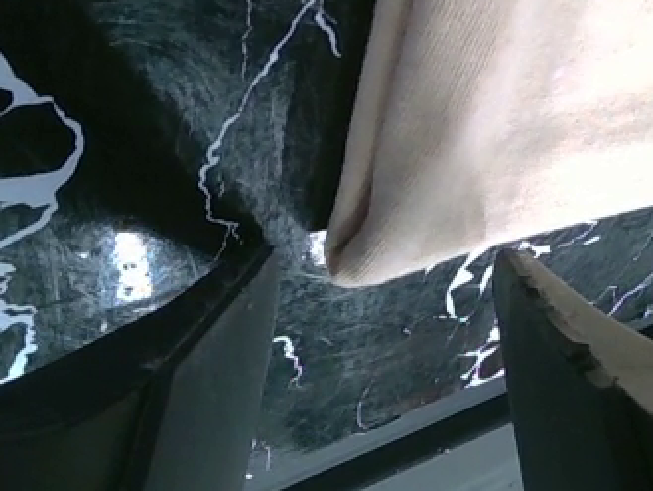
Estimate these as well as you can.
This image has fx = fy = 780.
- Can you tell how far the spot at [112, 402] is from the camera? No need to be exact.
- roughly 8 centimetres
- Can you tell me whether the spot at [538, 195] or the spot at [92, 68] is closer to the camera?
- the spot at [92, 68]
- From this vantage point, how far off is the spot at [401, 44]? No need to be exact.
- roughly 12 centimetres
